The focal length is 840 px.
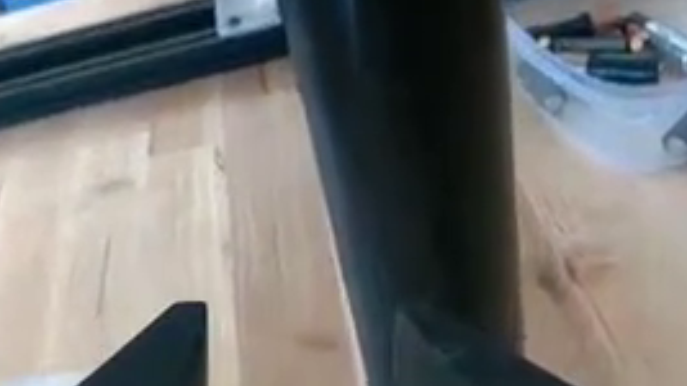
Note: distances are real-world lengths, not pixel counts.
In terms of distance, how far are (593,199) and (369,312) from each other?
0.728 feet

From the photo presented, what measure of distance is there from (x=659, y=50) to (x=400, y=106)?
12.26 inches

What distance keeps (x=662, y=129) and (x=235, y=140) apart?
0.661 ft

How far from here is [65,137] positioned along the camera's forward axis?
1.537 ft

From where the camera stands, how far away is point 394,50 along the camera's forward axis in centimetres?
12.6

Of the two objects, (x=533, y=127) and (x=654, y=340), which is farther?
(x=533, y=127)

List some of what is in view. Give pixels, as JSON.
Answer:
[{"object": "small clear tub", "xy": [649, 42]}]

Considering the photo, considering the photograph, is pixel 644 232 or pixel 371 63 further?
pixel 644 232

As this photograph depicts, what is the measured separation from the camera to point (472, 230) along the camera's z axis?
14.7 cm

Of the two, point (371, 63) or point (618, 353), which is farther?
point (618, 353)

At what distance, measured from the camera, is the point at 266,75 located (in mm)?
478

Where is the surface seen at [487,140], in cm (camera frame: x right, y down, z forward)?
(2.3, -0.9, 14.0)

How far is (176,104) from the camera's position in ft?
1.556

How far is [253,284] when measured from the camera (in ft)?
1.155

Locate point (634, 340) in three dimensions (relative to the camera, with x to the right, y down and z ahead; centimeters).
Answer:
(9.8, 5.1, 30.0)

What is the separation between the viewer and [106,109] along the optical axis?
0.484m

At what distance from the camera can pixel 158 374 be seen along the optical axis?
0.263ft

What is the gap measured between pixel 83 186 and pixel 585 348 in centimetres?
25.9
